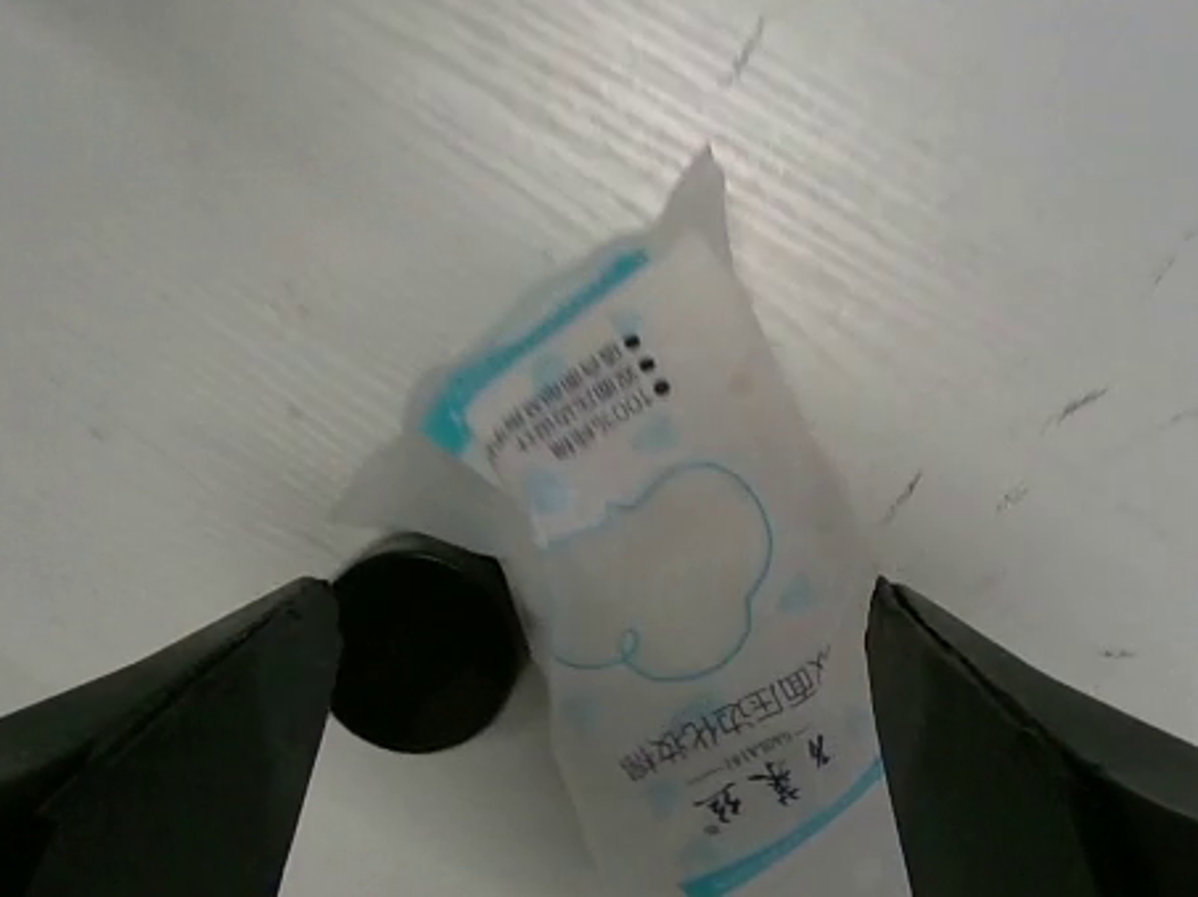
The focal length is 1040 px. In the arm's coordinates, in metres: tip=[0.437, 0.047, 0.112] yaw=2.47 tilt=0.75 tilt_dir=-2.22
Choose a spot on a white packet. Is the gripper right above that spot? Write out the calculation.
White packet: pixel (670, 633)
Where the gripper would land: (615, 547)
Error right in the picture ≈ 0.011 m
Error up in the picture ≈ -0.017 m
Picture right, in the arm's axes = (cos(yaw), sin(yaw)) = (cos(2.47), sin(2.47)) = (-0.783, 0.622)
Picture up, in the arm's axes = (-sin(yaw), cos(yaw)) = (-0.622, -0.783)
Move = error right × picture right + error up × picture up = 0.011 × (-0.783, 0.622) + (-0.017) × (-0.622, -0.783) = (0.002, 0.020) m
New position = tip + move = (0.437, 0.047) + (0.002, 0.020) = (0.439, 0.067) m
Distance to move = √(0.002² + 0.020²) = 0.02010 m
Lined up (within 0.02 m)? 0.02010 ≥ 0.02, so no
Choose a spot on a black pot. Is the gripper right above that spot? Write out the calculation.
Black pot: pixel (419, 633)
Where the gripper would land: (615, 547)
Error right in the picture ≈ -0.042 m
Error up in the picture ≈ -0.023 m
Picture right, in the arm's axes = (cos(yaw), sin(yaw)) = (cos(2.47), sin(2.47)) = (-0.783, 0.622)
Picture up, in the arm's axes = (-sin(yaw), cos(yaw)) = (-0.622, -0.783)
Move = error right × picture right + error up × picture up = -0.042 × (-0.783, 0.622) + (-0.023) × (-0.622, -0.783) = (0.047, -0.008) m
New position = tip + move = (0.437, 0.047) + (0.047, -0.008) = (0.484, 0.039) m
Distance to move = √(0.047² + (-0.008)²) = 0.048 m
Lined up (within 0.02 m)? 0.048 ≥ 0.02, so no
